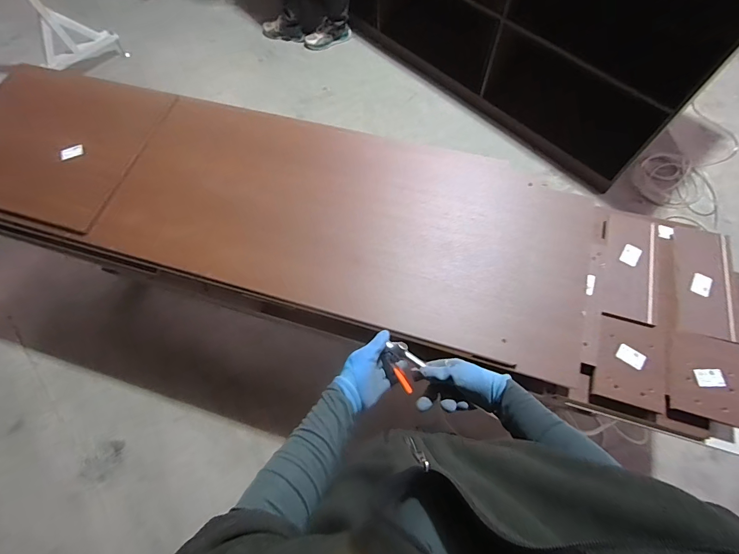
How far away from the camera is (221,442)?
1372mm

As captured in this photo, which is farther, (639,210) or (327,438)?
(639,210)

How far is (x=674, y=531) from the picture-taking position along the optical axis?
0.229 metres

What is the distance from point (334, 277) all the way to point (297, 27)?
6.972ft

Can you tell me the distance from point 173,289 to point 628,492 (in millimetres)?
1852

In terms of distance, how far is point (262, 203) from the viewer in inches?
44.53

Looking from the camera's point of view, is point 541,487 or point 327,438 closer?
point 541,487

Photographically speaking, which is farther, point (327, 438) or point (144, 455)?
point (144, 455)

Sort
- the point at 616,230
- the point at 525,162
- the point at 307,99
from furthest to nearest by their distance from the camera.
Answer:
the point at 307,99 > the point at 525,162 > the point at 616,230

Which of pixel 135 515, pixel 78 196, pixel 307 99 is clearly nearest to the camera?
pixel 78 196

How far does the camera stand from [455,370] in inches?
22.82

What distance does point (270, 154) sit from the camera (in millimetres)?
1138

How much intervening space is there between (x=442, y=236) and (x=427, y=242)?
0.046 metres

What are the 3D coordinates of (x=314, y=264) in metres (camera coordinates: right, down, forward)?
(-0.165, -0.039, 1.084)

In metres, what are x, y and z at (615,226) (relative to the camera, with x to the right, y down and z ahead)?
(0.733, -0.152, 1.086)

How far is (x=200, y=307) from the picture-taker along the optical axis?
5.567ft

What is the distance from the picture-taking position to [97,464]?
1398 millimetres

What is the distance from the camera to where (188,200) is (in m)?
1.134

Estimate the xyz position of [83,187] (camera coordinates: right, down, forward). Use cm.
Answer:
(-97.0, -30.3, 123.1)

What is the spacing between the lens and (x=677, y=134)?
216.7 centimetres

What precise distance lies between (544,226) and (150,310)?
169.8 centimetres

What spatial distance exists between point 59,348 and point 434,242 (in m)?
1.736

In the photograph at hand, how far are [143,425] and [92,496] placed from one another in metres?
0.288
